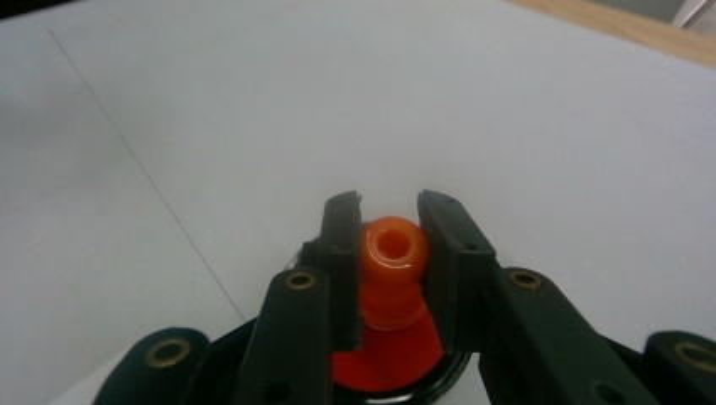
Along the camera's viewing axis, the point at <250, 275> is 0.148 metres out.
The depth of the point at <201, 302> is 0.141 metres.
In camera coordinates, the point at <451, 316> has a depth of 0.076 metres.
Seen from the camera, the point at <635, 152> lies at a depth of 0.183 metres.
Between the point at <492, 380> and the point at <240, 287>, the greater distance from the camera belongs to the point at <240, 287>.
Straight-line distance, the point at <201, 302> to the point at <492, 380>: 0.111 metres.
Along the camera's viewing axis, the point at <497, 329> is 0.068 metres out.
A straight line from the point at <250, 275> to the point at <497, 329> would be 0.106 metres long.
